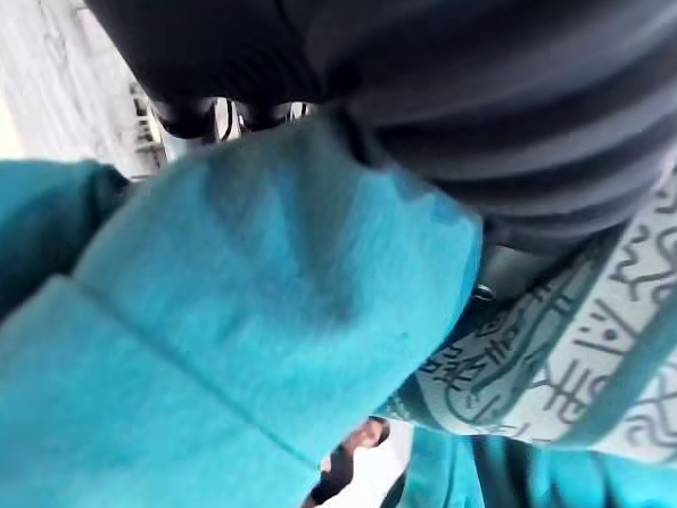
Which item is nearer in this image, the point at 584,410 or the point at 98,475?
the point at 98,475

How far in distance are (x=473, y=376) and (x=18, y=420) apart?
0.096 metres

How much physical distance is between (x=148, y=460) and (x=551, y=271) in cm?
9.3

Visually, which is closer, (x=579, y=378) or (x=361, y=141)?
(x=361, y=141)

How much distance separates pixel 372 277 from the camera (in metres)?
0.065

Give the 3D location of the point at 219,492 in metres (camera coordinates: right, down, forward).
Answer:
(-0.023, 0.046, 0.064)

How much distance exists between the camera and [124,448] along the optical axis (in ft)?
0.194

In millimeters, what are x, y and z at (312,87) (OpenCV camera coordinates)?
(-5, -34, 72)

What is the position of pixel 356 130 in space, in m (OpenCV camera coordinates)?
(0.003, -0.022, 0.062)

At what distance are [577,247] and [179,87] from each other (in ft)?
0.324

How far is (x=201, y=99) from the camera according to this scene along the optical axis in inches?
3.51

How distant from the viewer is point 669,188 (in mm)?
70

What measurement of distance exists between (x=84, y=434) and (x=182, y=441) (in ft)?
0.054

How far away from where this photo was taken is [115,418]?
0.059 m

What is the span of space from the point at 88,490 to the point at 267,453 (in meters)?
0.031

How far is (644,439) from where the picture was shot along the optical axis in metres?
0.079

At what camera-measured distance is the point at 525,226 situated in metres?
0.070

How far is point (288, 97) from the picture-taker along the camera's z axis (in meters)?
0.078

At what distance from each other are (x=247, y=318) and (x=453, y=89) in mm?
48

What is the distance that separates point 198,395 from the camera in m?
0.059

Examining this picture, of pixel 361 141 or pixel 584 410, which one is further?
pixel 584 410
